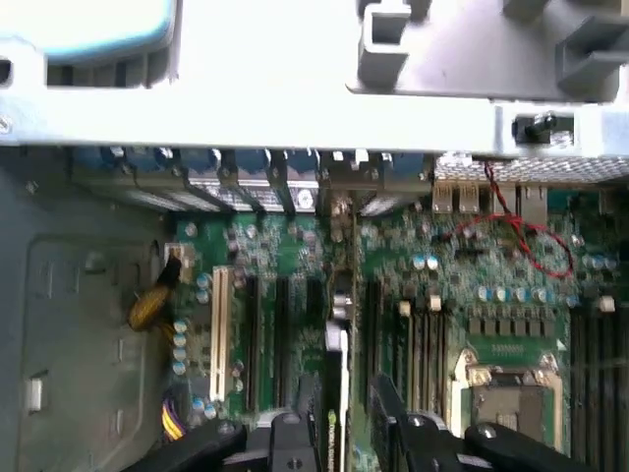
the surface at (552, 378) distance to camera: 26.5 centimetres.
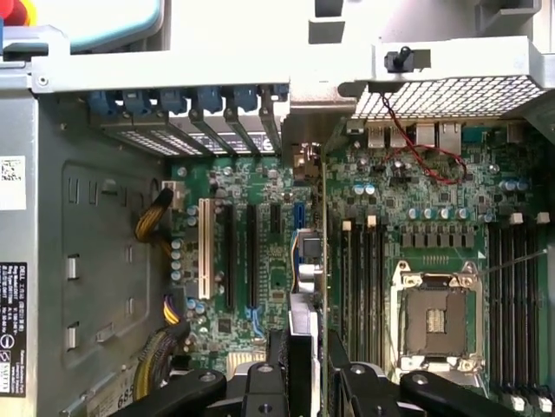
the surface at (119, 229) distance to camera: 23.8 centimetres.
